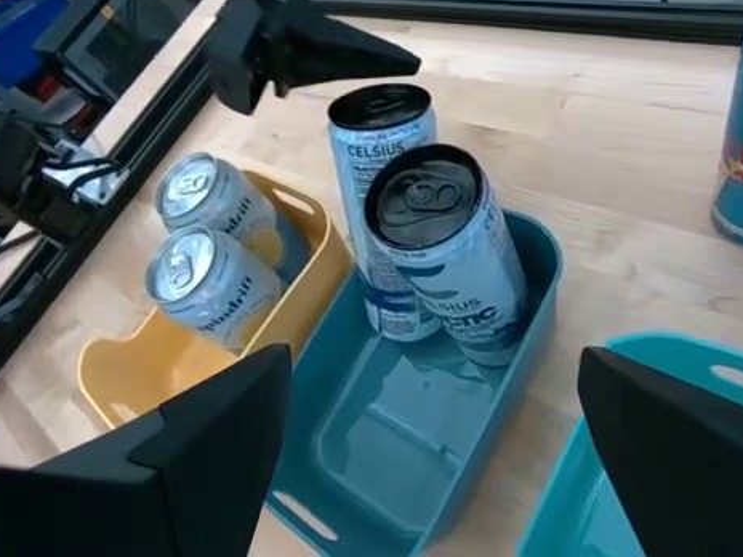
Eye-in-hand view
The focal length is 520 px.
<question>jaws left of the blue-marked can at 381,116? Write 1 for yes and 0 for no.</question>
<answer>0</answer>
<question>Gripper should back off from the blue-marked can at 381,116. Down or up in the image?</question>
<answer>down</answer>
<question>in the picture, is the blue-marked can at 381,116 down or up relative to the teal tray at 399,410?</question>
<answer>up</answer>
